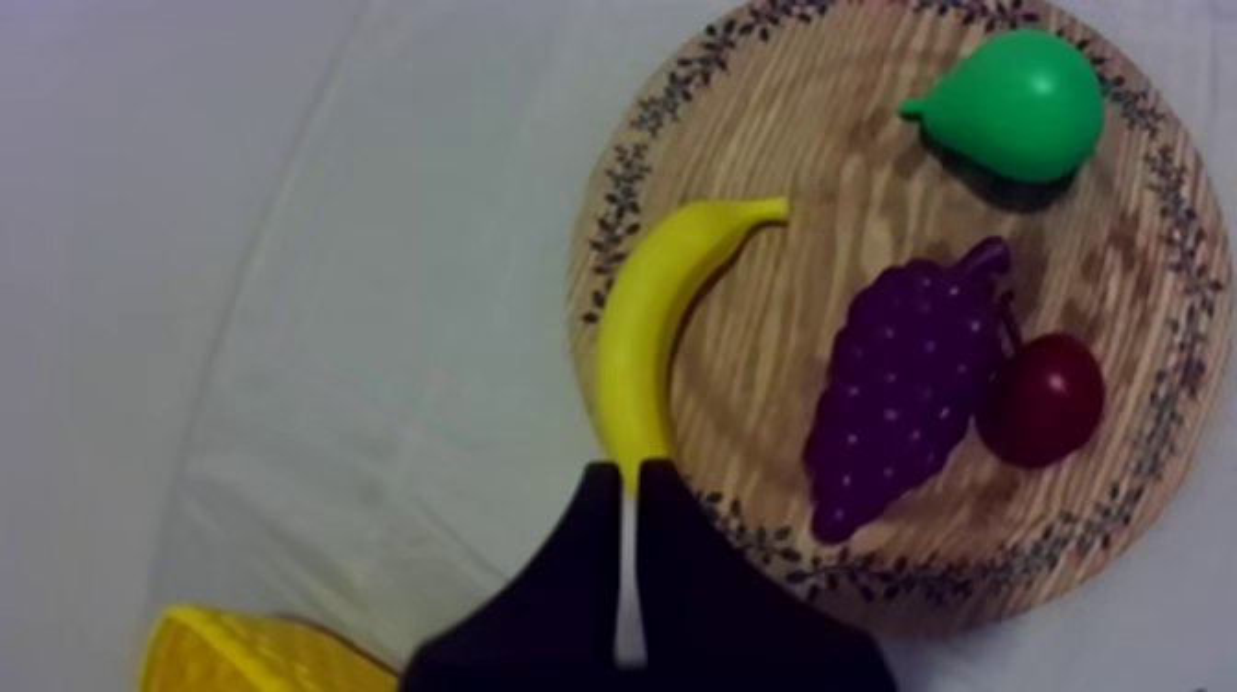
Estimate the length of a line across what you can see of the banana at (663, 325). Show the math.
Physical span ~ 12.4 cm
Edges: (606, 444), (724, 201)
Span in pixels = sqrt((724 - 606)**2 + (444 - 201)**2) = 270 px
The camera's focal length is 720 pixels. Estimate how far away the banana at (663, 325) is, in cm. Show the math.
Distance from the camera = focal length * physical span / span in pixels = 720 * 12.4 / 270 = 33.1 cm
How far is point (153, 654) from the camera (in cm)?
30.3
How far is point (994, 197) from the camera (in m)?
0.296
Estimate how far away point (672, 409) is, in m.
0.332
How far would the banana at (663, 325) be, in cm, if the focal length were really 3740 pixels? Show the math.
Distance from the camera = focal length * physical span / span in pixels = 3740 * 12.4 / 270 = 171.8 cm
